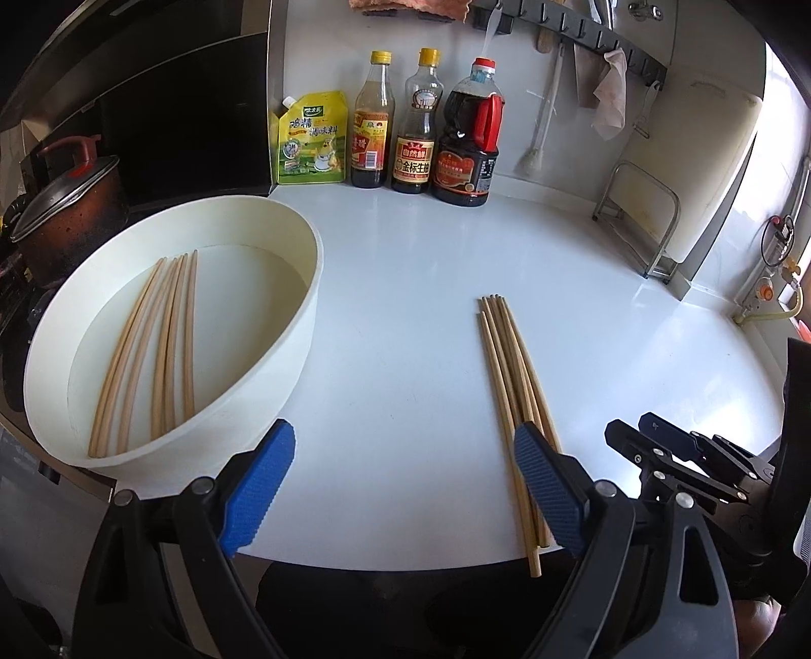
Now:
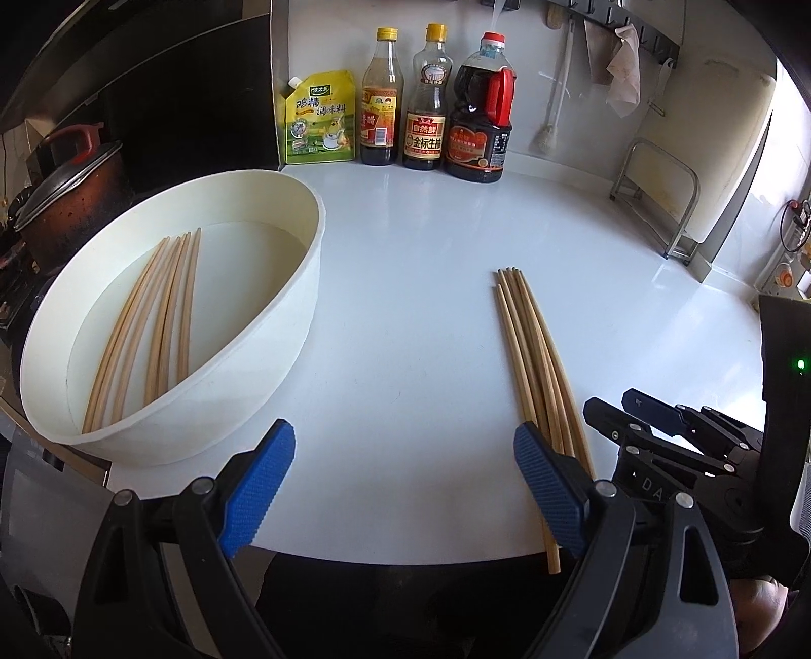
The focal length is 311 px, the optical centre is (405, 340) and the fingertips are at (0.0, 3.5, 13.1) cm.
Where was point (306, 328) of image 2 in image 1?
[305, 354]
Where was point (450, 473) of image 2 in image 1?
[440, 490]
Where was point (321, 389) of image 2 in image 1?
[318, 412]
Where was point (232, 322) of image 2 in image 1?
[235, 346]
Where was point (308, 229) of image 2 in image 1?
[305, 262]
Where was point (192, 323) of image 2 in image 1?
[194, 345]
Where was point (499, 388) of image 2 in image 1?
[483, 414]
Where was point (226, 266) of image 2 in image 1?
[224, 290]
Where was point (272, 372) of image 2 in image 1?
[275, 399]
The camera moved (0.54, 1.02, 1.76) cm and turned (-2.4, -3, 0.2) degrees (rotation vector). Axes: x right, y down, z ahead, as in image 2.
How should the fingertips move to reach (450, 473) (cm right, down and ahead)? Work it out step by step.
In image 1: (440, 490)
Lens distortion: small
Corrected for the turn = (440, 490) rotated by (2.4, 3, -0.2) degrees = (456, 475)
Disparity in x = 456 - 450 = 6 px, too small to triangulate
Depth by eye ≈ 17.1 cm
Right of the camera ≈ 2.7 cm
Down from the camera ≈ 7.9 cm
Offset = (right, down, depth) - fingertips = (2.7, 7.9, 17.1) - (0.0, 3.5, 13.1) = (2.7, 4.4, 4.0) cm
Between the fingers? no
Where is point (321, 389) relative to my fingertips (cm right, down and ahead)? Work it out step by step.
In image 1: (318, 412)
Lens distortion: small
Corrected for the turn = (318, 412) rotated by (2.4, 3, -0.2) degrees = (336, 398)
Disparity in x = 336 - 321 = 15 px
Pixels from centre = 336 - 405 = -69 px
Depth = (focal length * move right - pixels from centre * move ahead) / disparity = (311 * 0.54 - (-69) * 1.76) / 15 = (167.94 - (-121.44)) / 15 = 289.38 / 15 = 19.3 cm
Right of the camera ≈ -5.4 cm
Down from the camera ≈ 3.2 cm
Offset = (right, down, depth) - fingertips = (-5.4, 3.2, 19.3) - (0.0, 3.5, 13.1) = (-5.4, -0.3, 6.2) cm
Between the fingers? no
